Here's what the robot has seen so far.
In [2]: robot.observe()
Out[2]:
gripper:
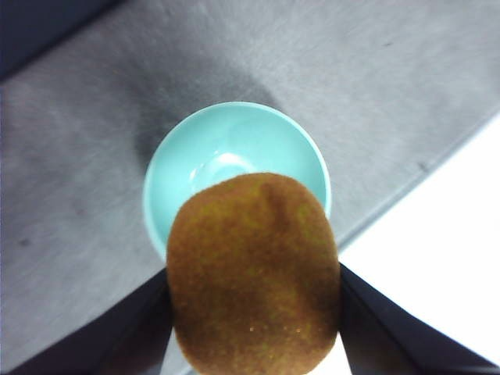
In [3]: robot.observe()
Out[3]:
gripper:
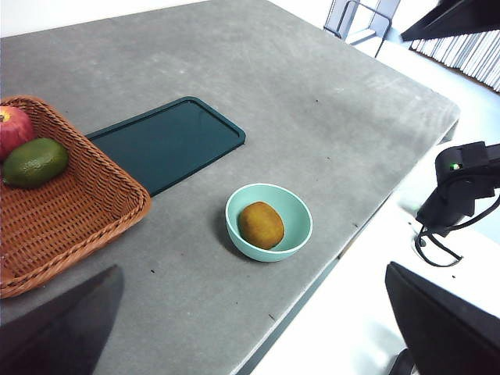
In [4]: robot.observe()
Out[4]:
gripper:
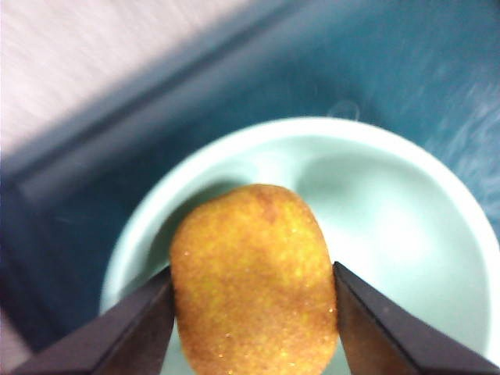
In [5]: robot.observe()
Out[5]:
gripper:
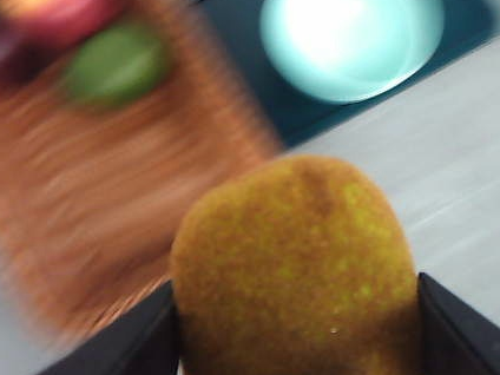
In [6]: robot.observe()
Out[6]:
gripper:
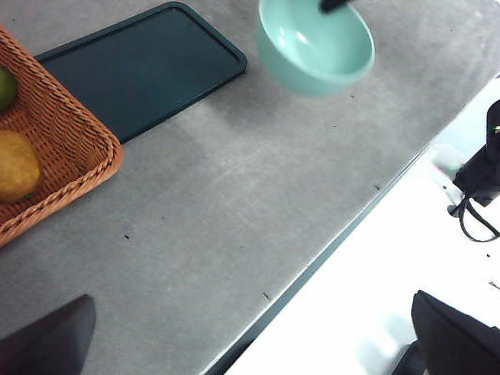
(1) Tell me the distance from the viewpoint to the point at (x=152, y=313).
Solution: 0.409 meters.
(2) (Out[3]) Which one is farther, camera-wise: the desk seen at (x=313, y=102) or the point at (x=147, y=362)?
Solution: The desk seen at (x=313, y=102).
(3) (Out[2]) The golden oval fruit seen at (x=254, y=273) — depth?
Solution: 0.096 meters.
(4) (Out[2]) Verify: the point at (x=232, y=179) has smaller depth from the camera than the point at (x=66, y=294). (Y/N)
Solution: Y.
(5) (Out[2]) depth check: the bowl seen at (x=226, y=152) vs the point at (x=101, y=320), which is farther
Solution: The bowl seen at (x=226, y=152).
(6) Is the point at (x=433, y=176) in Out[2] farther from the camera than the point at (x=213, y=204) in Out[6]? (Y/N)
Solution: N.
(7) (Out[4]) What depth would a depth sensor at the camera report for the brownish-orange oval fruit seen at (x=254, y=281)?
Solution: 0.099 meters.
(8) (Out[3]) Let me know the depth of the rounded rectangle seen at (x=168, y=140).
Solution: 0.611 meters.
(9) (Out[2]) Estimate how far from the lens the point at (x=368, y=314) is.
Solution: 0.088 meters.
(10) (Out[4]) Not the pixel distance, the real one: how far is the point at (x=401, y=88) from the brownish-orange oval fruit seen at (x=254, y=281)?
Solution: 0.113 meters.
